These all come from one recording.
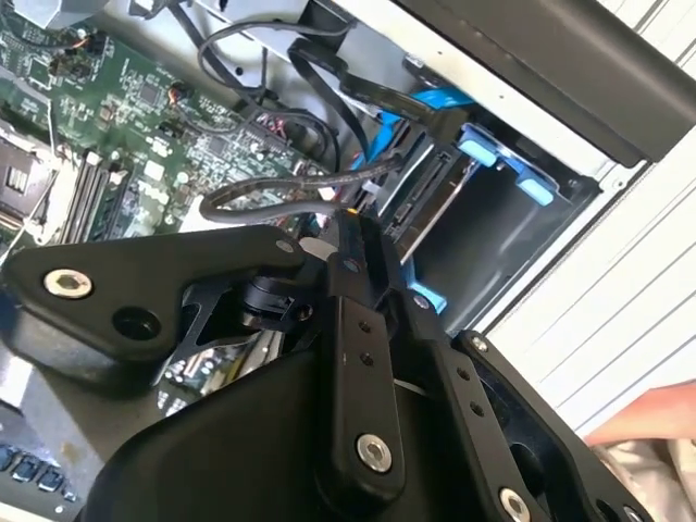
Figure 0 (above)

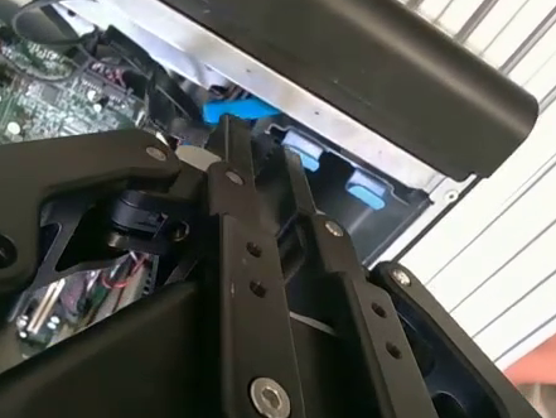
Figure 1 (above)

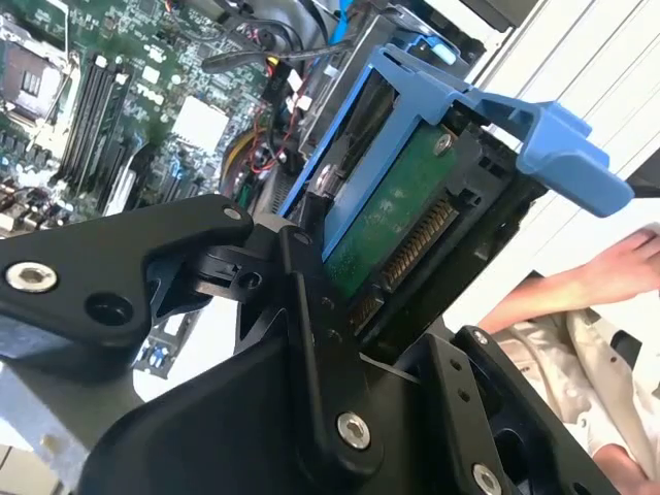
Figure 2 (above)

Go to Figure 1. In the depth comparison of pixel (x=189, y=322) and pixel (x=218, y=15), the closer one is pixel (x=189, y=322).
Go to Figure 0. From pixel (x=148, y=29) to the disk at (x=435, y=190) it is 25.0 centimetres.
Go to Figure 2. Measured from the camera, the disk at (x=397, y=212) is 10.7 centimetres away.
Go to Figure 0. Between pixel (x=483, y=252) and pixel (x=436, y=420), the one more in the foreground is pixel (x=436, y=420).
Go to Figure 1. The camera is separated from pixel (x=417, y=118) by 17.4 centimetres.
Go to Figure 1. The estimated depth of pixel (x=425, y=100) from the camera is 17.1 centimetres.
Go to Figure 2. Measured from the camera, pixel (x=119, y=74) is 37.5 centimetres away.
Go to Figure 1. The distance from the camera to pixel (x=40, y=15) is 30.5 centimetres.
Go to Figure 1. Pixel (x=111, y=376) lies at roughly 6.6 centimetres from the camera.
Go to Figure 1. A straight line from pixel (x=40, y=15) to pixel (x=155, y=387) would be 31.2 centimetres long.
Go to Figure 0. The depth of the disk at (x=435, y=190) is 20.0 centimetres.
